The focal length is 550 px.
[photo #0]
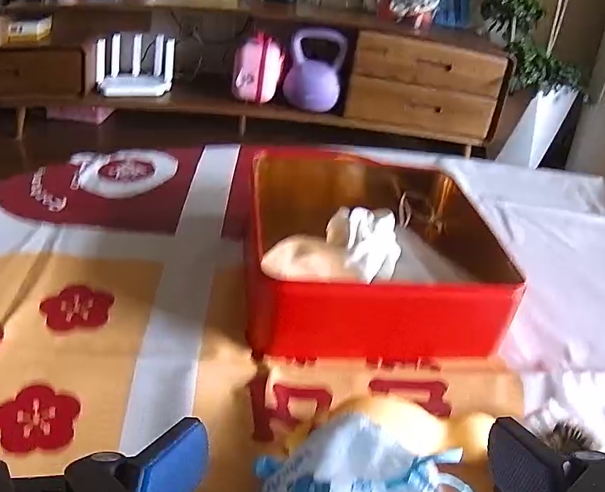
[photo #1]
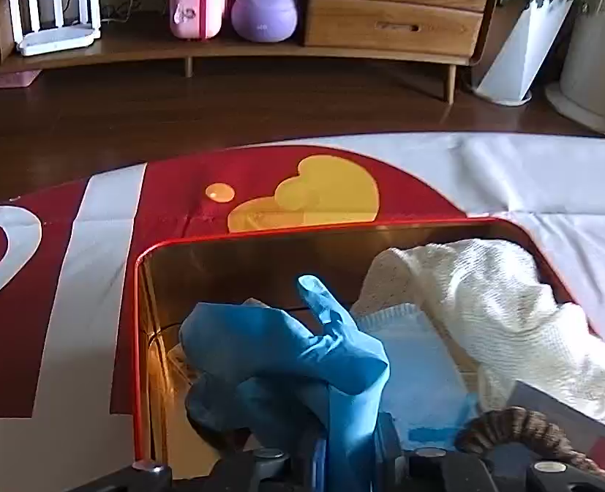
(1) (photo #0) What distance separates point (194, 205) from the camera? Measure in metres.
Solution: It's roughly 0.49 meters from the lens.
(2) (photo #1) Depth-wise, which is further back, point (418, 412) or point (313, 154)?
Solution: point (313, 154)
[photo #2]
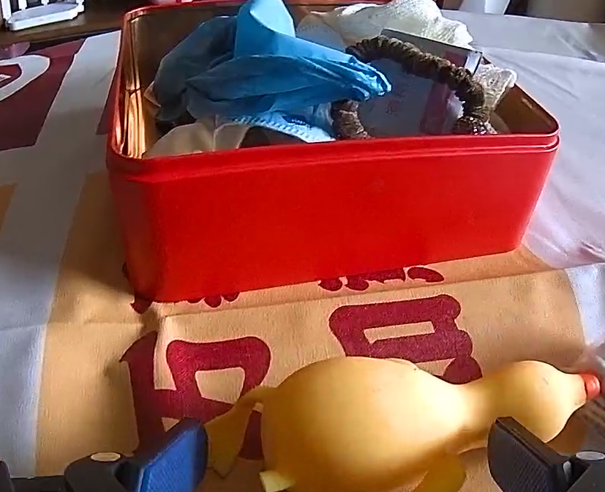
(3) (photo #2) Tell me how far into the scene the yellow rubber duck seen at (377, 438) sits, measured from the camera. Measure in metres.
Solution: 0.13 meters, roughly.
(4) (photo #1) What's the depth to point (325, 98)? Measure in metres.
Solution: It's about 1.50 meters away.
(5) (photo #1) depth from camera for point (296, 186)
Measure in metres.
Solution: Maybe 0.36 meters.
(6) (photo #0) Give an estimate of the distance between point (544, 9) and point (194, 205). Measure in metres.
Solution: Estimated: 1.68 meters.
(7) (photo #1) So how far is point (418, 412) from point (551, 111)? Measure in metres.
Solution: My estimate is 1.74 meters.
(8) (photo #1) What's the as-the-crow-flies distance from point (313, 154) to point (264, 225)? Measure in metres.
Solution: I'd say 0.09 meters.
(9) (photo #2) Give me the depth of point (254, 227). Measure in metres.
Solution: 0.19 meters or so.
